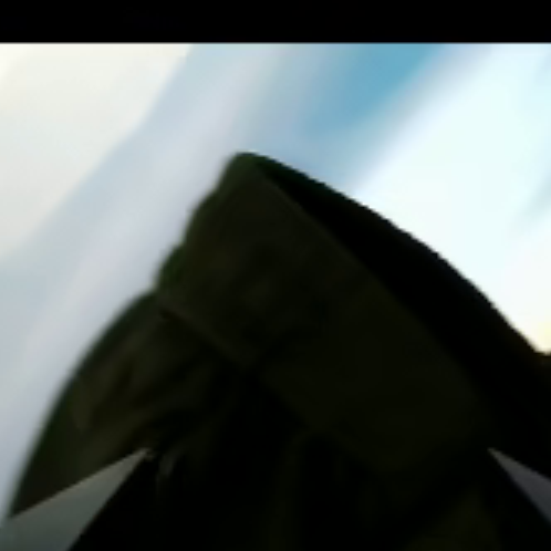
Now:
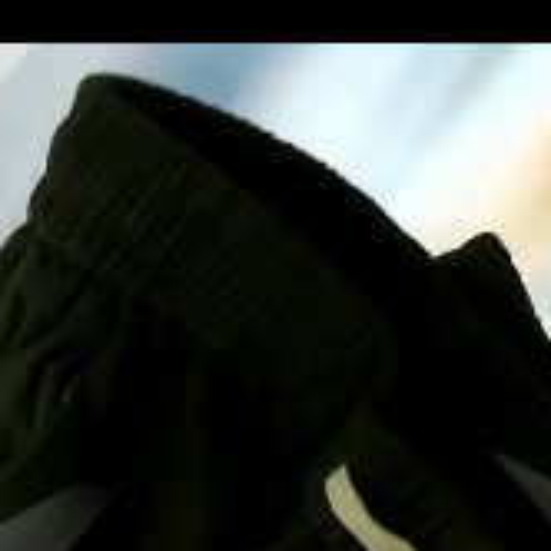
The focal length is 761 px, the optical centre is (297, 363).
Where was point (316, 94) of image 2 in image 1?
[399, 191]
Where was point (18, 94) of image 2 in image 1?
[96, 172]
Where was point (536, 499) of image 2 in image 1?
on the gripper
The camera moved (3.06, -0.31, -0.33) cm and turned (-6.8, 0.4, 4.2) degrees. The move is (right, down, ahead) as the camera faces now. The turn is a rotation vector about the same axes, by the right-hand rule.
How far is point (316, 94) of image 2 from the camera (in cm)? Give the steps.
Match in image 1: (399, 191)
Lens distortion: small
Corrected for the turn = (399, 191) rotated by (6.8, -0.4, -4.2) degrees = (380, 86)
Parallax in x = 380 − 316 = 64 px
Pixels from centre = 380 − 297 = 83 px
Depth = (focal length × move right − pixels from centre × move ahead) / parallax = (761 × 3.06 − 83 × (-0.33)) / 64 = (2328.66 − (-27.39)) / 64 = 2356.05 / 64 = 36.8 cm
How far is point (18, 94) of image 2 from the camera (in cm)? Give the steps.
Match in image 1: (96, 172)
Lens distortion: small
Corrected for the turn = (96, 172) rotated by (6.8, -0.4, -4.2) degrees = (65, 89)
Parallax in x = 65 − 18 = 47 px
Pixels from centre = 65 − 297 = -232 px
Depth = (focal length × move right − pixels from centre × move ahead) / parallax = (761 × 3.06 − (-232) × (-0.33)) / 47 = (2328.66 − 76.56) / 47 = 2252.1 / 47 = 47.9 cm
